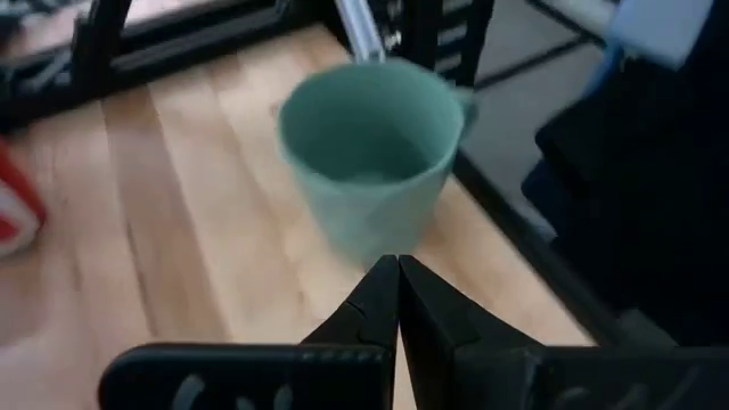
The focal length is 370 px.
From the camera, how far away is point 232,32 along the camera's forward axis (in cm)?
35.4

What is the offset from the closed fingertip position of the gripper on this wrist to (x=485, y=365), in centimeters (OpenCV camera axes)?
(0.5, 0.1, -6.2)

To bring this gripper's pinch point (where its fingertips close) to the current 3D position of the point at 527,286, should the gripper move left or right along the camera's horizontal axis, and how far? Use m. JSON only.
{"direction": "right", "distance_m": 0.090}

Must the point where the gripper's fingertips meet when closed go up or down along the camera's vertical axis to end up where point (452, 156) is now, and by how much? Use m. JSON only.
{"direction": "up", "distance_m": 0.042}

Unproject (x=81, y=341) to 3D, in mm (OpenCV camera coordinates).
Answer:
(-172, 80, 220)

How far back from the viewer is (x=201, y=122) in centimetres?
31.6

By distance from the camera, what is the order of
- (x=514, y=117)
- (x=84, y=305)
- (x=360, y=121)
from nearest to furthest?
(x=360, y=121), (x=84, y=305), (x=514, y=117)

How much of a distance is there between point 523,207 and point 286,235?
6.70 inches

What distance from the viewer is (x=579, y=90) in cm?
152.9

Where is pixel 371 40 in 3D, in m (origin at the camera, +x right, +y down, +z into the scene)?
(0.004, -0.152, 0.333)

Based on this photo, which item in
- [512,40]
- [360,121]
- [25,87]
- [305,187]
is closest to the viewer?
[305,187]

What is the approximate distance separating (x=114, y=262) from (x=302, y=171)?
0.577 ft

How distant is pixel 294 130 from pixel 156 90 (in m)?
0.230

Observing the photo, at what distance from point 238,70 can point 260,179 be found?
13.7cm

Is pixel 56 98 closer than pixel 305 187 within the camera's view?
No

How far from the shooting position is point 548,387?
0.036 m

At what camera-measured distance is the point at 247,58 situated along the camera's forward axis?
0.360 meters

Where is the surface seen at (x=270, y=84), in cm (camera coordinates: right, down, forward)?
(-8.9, -11.3, 33.8)

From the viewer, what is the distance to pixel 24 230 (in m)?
0.225

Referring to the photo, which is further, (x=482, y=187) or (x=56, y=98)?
(x=56, y=98)

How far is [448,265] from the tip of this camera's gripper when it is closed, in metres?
0.137

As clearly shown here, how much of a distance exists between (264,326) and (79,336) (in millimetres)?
114

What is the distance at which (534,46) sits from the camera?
5.563 feet

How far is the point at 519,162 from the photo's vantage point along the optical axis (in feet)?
4.387

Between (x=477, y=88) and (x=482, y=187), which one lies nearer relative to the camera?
(x=482, y=187)

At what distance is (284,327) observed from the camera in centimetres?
22.1

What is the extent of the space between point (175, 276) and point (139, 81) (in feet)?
0.685
